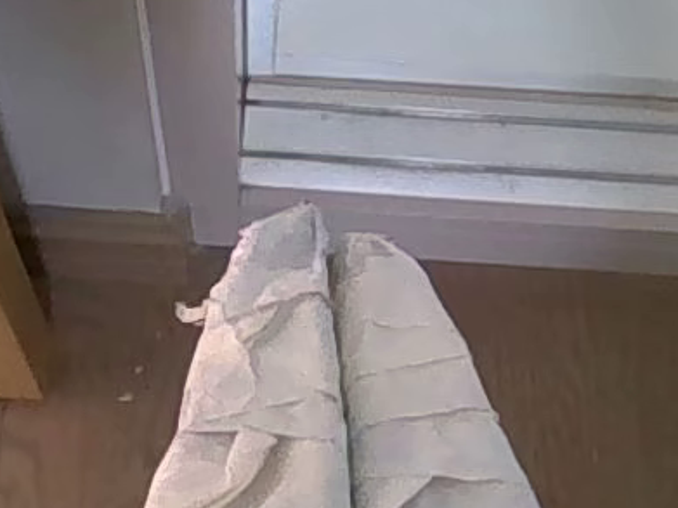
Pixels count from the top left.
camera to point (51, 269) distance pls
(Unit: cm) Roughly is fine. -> 77 cm
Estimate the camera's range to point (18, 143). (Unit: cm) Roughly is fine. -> 66 cm
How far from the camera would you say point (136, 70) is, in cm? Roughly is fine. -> 61 cm
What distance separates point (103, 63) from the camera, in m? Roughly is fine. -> 0.59 m
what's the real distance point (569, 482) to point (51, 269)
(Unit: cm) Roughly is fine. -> 38 cm
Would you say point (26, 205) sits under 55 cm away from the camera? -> No
